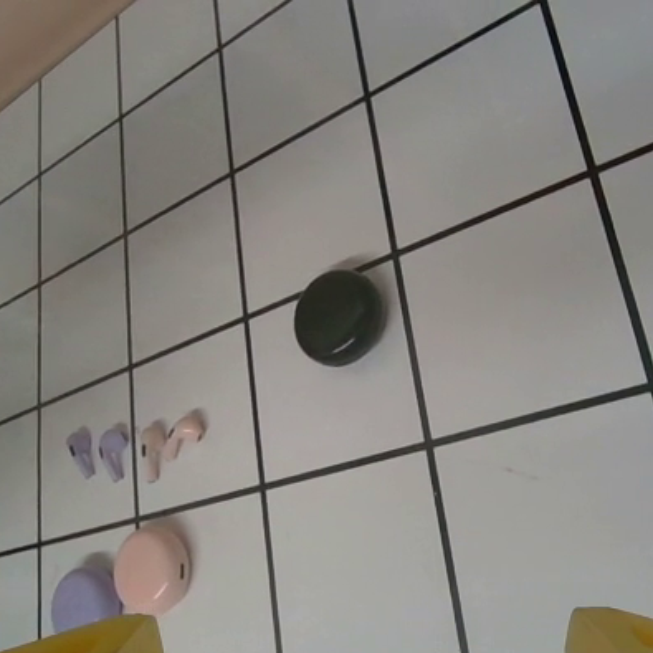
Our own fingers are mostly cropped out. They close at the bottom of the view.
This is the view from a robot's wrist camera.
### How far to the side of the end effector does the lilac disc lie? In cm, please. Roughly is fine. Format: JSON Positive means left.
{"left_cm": 16}

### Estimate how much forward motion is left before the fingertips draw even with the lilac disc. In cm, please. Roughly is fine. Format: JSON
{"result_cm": 22}

